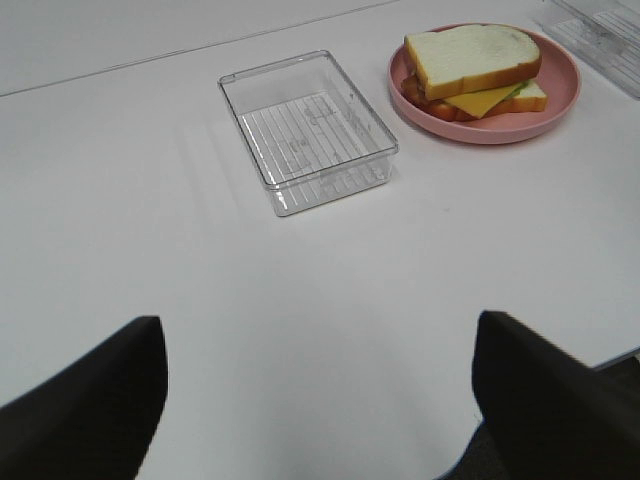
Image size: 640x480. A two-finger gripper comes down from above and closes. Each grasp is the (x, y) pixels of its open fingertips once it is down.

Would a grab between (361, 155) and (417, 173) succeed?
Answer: Yes

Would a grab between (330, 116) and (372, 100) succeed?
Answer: Yes

